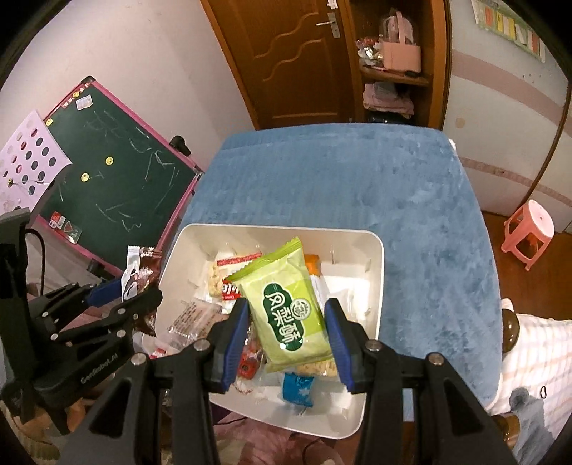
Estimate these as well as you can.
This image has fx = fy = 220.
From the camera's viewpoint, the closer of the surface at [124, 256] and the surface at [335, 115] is the surface at [124, 256].
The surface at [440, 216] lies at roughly 0.330 meters from the camera.
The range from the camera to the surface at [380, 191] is 0.389 meters.
